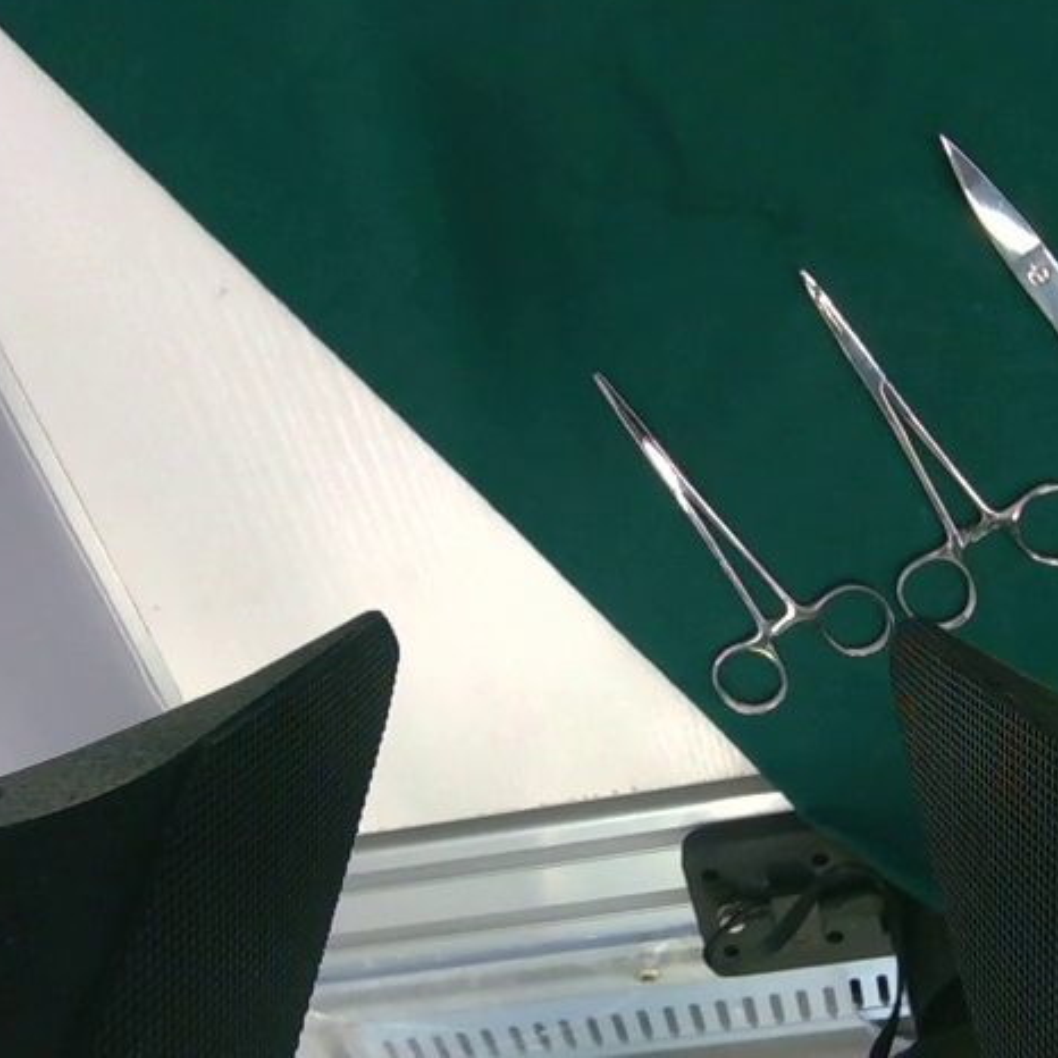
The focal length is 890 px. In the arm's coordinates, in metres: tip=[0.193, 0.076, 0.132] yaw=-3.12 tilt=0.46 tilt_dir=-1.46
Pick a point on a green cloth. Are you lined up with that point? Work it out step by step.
Green cloth: at (525, 182)
Spot straight below the gripper: (665, 425)
Offset right in the image ≈ -0.039 m
Offset up in the image ≈ 0.068 m
Image right, in the arm's axes = (cos(yaw), sin(yaw)) = (cos(-3.12), sin(-3.12)) = (-1.000, -0.022)
Image up, in the arm's axes = (-sin(yaw), cos(yaw)) = (0.022, -1.000)
Move = offset right × image right + offset up × image up = -0.039 × (-1.000, -0.022) + 0.068 × (0.022, -1.000) = (0.040, -0.067) m
New position = tip + move = (0.193, 0.076) + (0.040, -0.067) = (0.233, 0.009) m
Distance to move = √(0.040² + (-0.067)²) = 0.078 m
Lined up (within 0.02 m)? 0.078 ≥ 0.02, so no
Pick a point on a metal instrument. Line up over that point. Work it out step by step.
Metal instrument: at (702, 514)
Spot straight below the gripper: (665, 425)
Offset right in the image ≈ 0.011 m
Offset up in the image ≈ -0.028 m
Image right, in the arm's axes = (cos(yaw), sin(yaw)) = (cos(-3.12), sin(-3.12)) = (-1.000, -0.022)
Image up, in the arm's axes = (-sin(yaw), cos(yaw)) = (0.022, -1.000)
Move = offset right × image right + offset up × image up = 0.011 × (-1.000, -0.022) + (-0.028) × (0.022, -1.000) = (-0.012, 0.028) m
New position = tip + move = (0.193, 0.076) + (-0.012, 0.028) = (0.181, 0.104) m
Distance to move = √((-0.012)² + 0.028²) = 0.030 m
Lined up already (within 0.02 m)? 0.030 ≥ 0.02, so no
